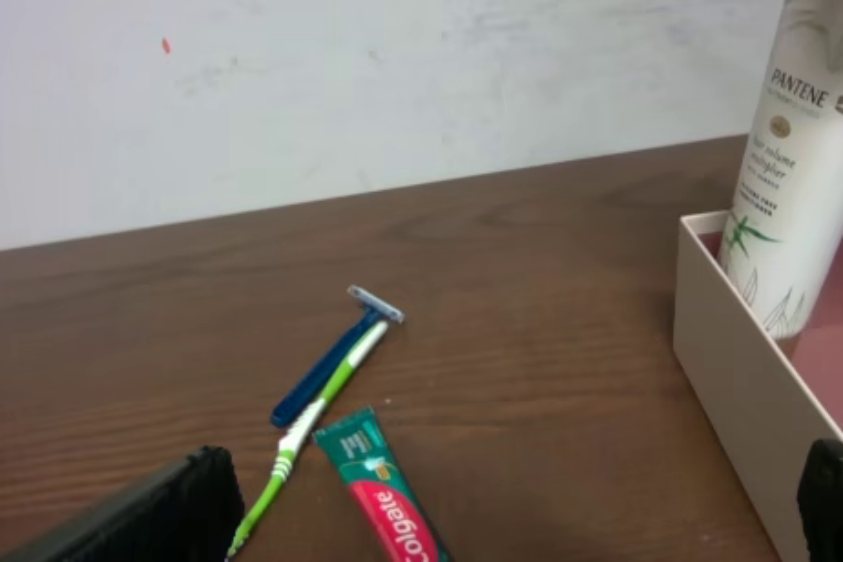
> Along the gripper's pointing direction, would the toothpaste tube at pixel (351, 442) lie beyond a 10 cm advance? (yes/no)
Yes.
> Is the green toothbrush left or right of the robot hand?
left
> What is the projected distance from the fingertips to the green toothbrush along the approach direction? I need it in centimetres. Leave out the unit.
17.7
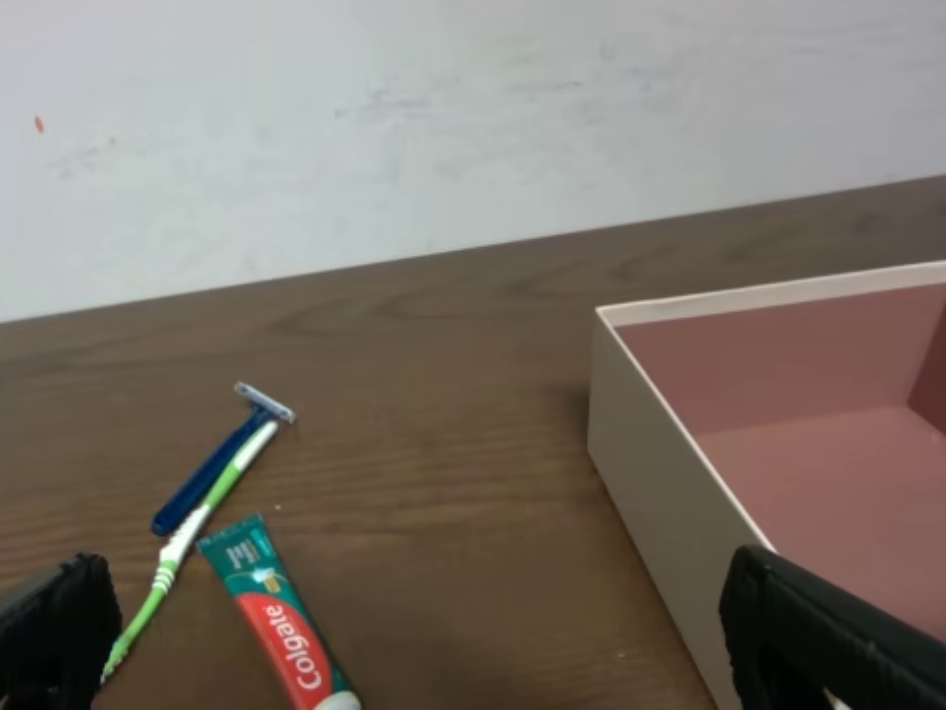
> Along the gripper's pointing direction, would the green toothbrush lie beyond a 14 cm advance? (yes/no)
Yes.
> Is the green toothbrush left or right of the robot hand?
left
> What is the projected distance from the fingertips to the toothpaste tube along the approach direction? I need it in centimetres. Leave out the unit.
16.8
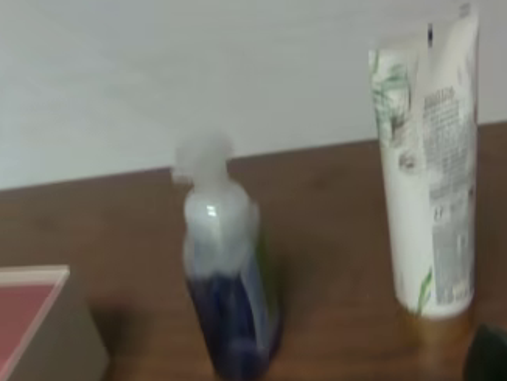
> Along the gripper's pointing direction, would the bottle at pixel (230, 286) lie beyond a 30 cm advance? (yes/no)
No.
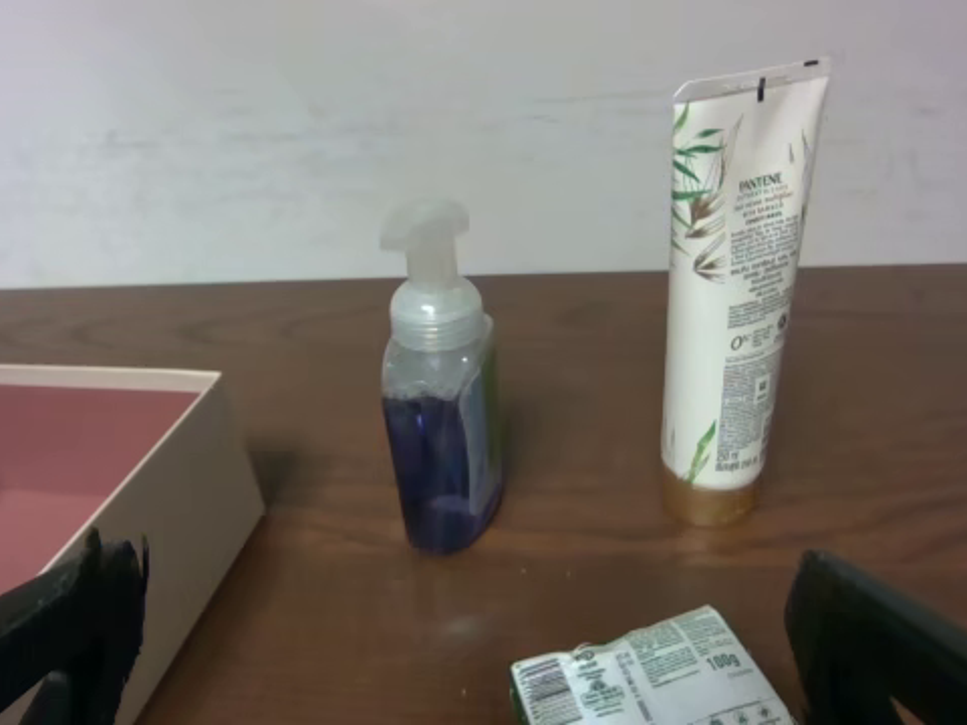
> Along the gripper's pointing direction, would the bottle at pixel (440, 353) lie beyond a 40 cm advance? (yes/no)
No.
